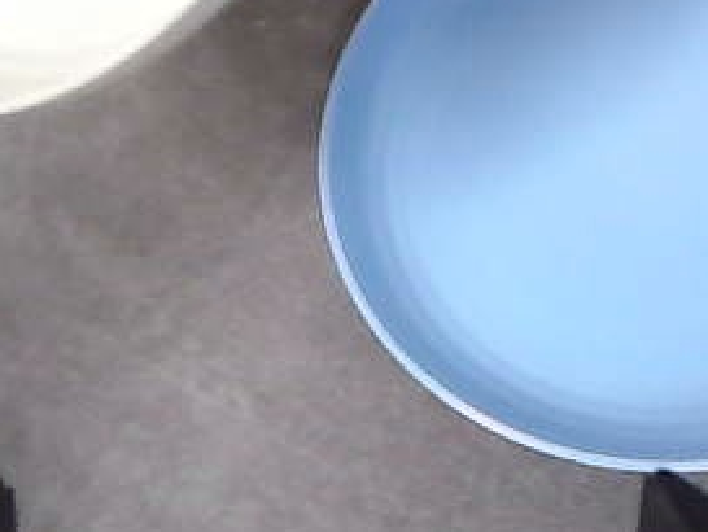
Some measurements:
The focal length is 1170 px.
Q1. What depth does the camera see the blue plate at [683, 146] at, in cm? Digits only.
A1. 35.7

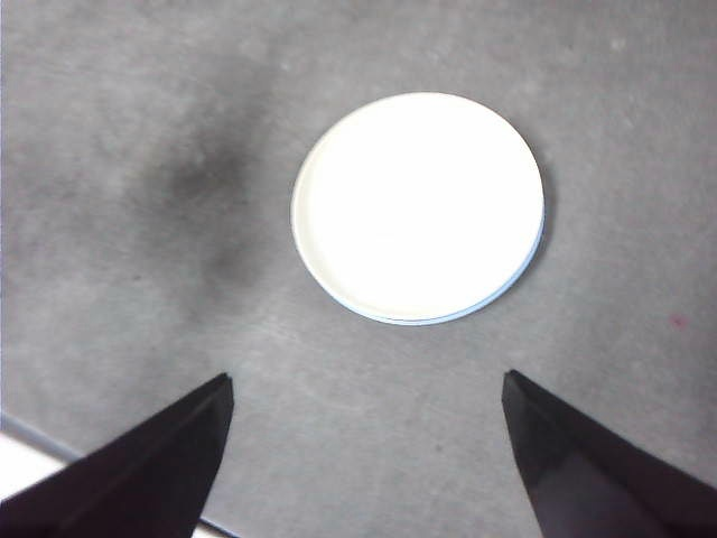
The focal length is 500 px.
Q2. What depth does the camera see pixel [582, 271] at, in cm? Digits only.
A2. 39.2

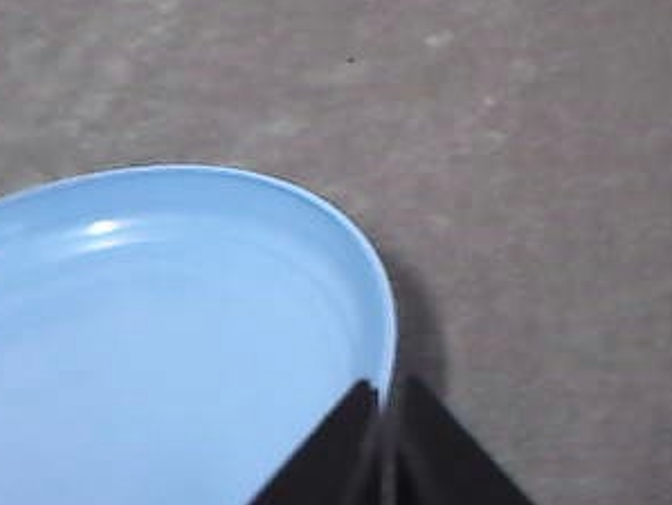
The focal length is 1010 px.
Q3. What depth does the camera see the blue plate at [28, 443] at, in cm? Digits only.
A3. 29.7

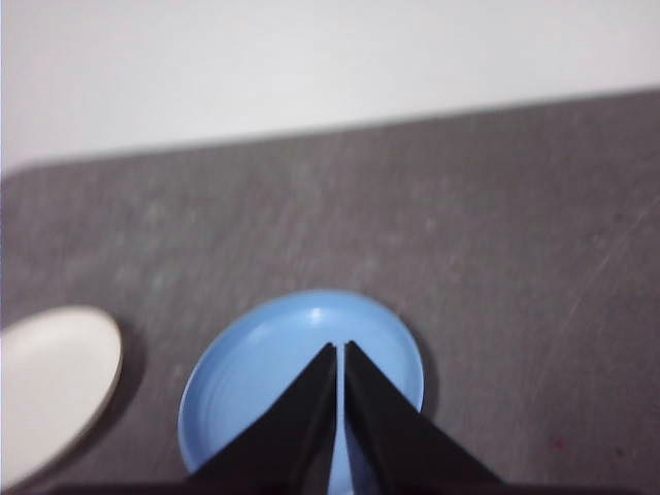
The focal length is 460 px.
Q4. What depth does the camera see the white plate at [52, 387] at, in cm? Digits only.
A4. 45.5

